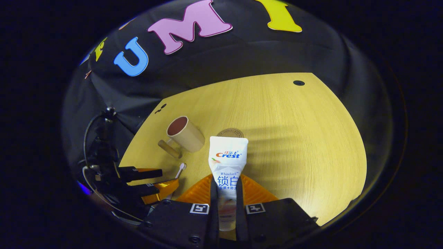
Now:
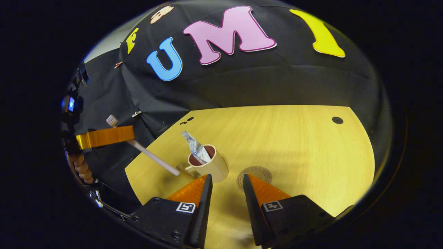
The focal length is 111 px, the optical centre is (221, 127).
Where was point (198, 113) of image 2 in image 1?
[170, 99]
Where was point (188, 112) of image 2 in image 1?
[160, 101]
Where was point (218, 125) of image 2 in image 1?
[190, 104]
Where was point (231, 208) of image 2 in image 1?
hidden
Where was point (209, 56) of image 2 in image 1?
[172, 46]
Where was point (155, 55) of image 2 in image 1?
[121, 56]
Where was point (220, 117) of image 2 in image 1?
[191, 98]
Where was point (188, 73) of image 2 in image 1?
[154, 64]
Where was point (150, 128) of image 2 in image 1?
[127, 126]
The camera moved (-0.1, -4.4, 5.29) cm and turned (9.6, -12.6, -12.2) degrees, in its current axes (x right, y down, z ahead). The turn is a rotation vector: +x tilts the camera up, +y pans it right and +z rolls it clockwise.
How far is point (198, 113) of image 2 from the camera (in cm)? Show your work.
Same point in image 1: (170, 99)
Lens distortion: too large to triangulate
Depth ≈ 77.6 cm
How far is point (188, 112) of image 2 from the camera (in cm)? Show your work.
Same point in image 1: (160, 101)
Lens distortion: too large to triangulate
Depth ≈ 86.4 cm
